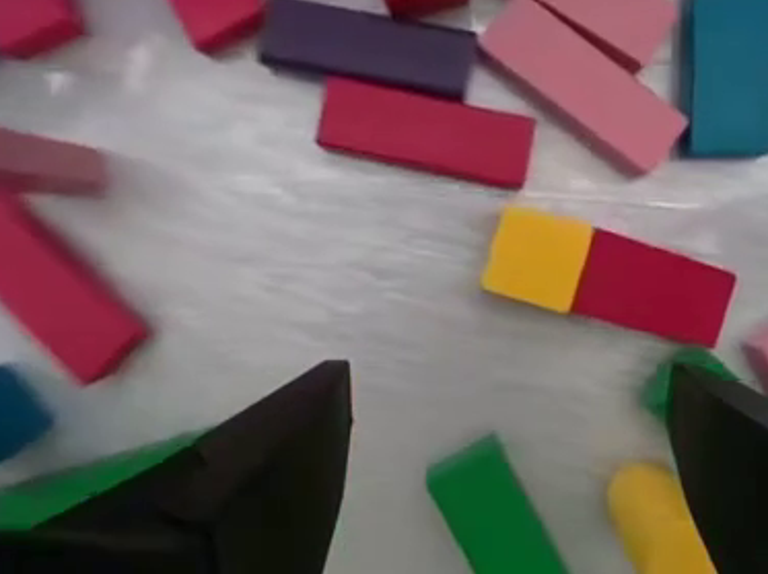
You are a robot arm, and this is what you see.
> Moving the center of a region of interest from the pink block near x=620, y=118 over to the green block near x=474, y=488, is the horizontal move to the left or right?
left
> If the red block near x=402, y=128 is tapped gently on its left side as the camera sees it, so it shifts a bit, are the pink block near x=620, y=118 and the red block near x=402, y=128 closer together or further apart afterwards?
closer together
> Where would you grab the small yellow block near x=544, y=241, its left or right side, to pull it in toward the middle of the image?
left
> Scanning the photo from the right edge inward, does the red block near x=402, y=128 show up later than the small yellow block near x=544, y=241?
yes
